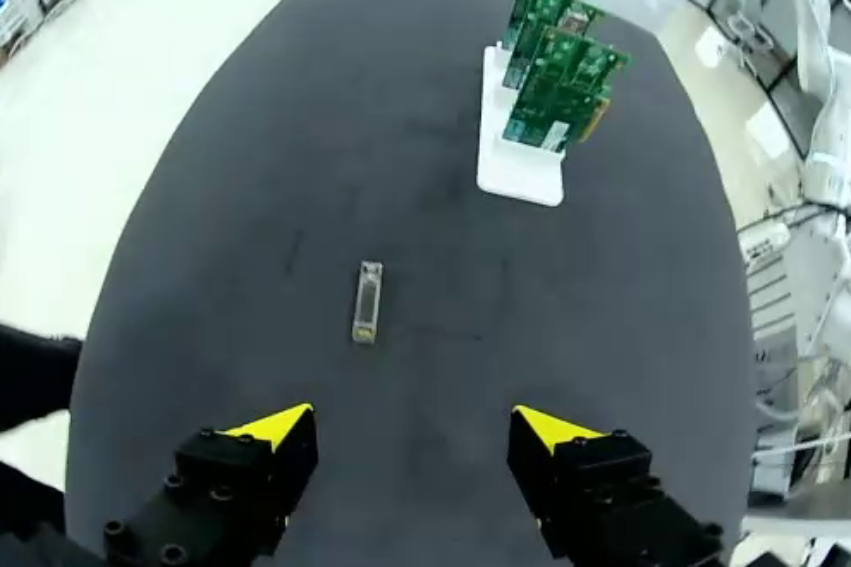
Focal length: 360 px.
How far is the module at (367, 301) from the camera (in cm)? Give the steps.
Physical span ≈ 5.9 cm
Opposite edges: (363, 342), (371, 262)
Span in pixels = √((371 - 363)² + (342 - 262)²) = 80 px
Distance = focal length · physical span / span in pixels = 360 · 5.9 / 80 = 26.6 cm
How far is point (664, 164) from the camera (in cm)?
36.2
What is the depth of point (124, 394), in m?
0.208
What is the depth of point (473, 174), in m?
0.316
